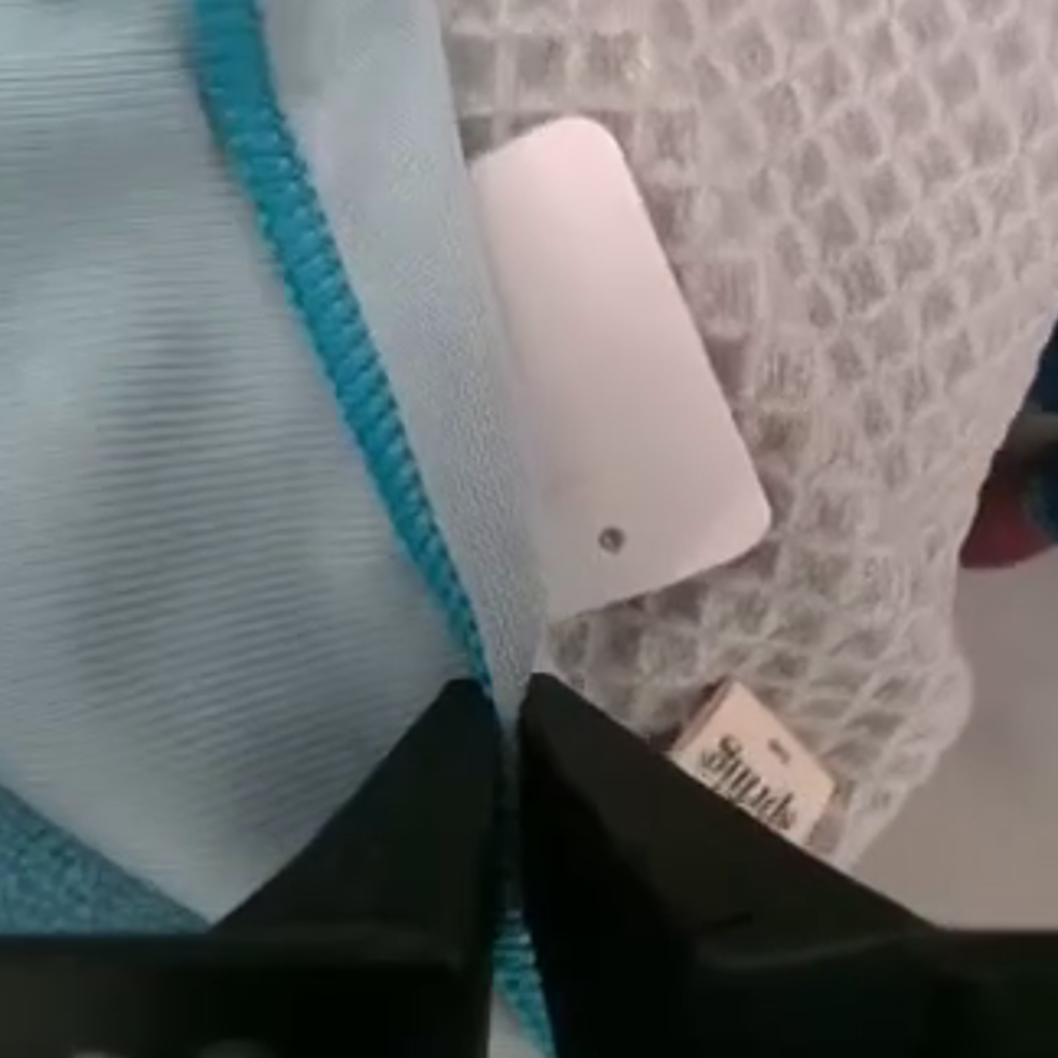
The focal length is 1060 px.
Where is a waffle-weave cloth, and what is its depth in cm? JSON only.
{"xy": [831, 240], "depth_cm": 12.1}
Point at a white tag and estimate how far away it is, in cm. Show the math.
Pixel: (625, 403)
Edges: (519, 139), (668, 585)
Size in pixels = √((668 − 519)² + (585 − 139)²) = 470 px
Real size ≈ 5.2 cm
Distance from the camera = focal length × real size / size in pixels = 1060 × 5.2 / 470 = 11.7 cm
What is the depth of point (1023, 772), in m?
1.121
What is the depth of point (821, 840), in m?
0.135
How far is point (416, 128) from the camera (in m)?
0.110
